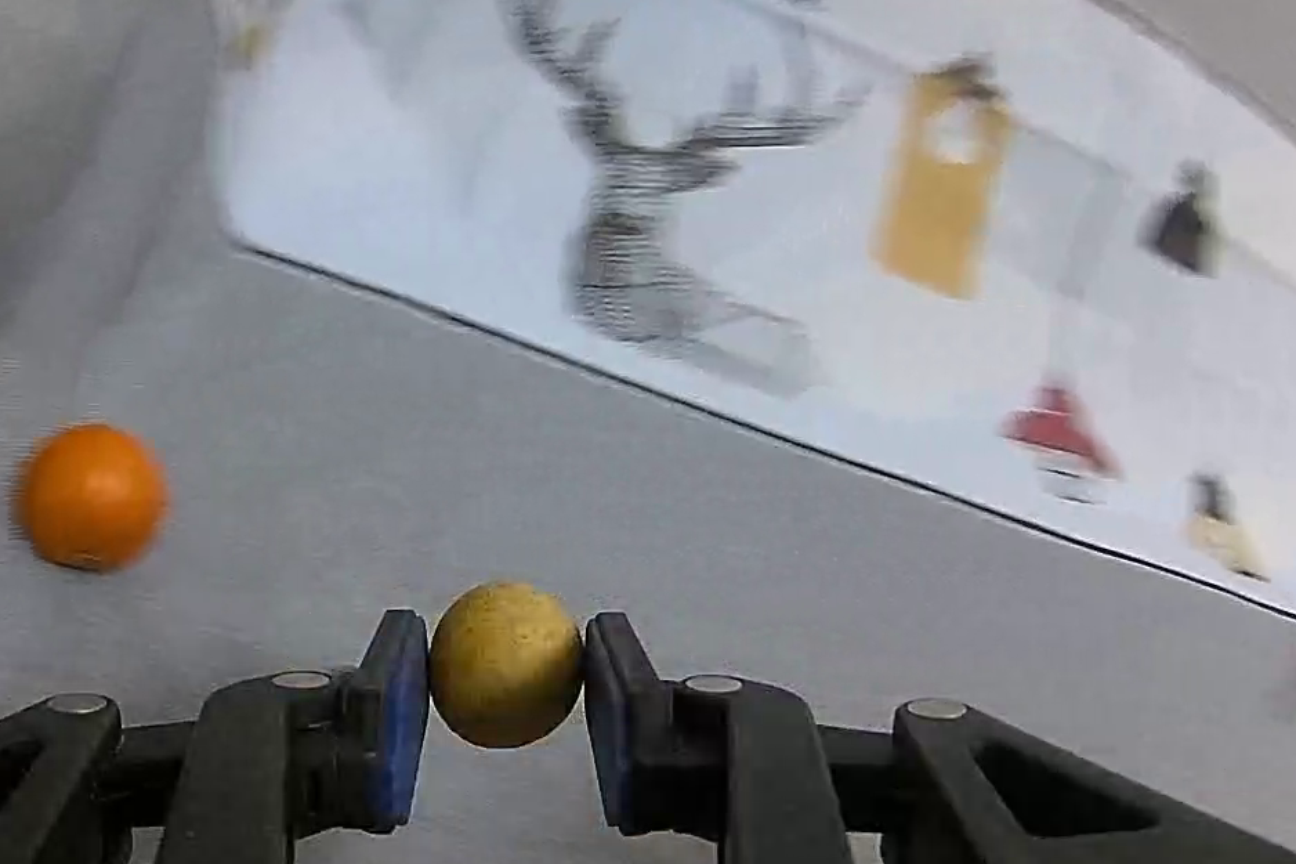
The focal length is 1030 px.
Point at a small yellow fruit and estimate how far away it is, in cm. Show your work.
Pixel: (507, 646)
Edge pixels: (504, 582), (504, 747)
Span in the image = 747 − 582 = 165 px
Actual span ≈ 2.4 cm
Depth = focal length × actual span ÷ span in the image = 1030 × 2.4 ÷ 165 = 15.0 cm
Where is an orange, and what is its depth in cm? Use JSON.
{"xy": [93, 490], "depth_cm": 23.6}
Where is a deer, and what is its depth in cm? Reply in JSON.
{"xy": [629, 290], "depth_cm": 45.0}
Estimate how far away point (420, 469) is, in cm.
32.8
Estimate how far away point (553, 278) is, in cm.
44.1
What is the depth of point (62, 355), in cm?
27.8
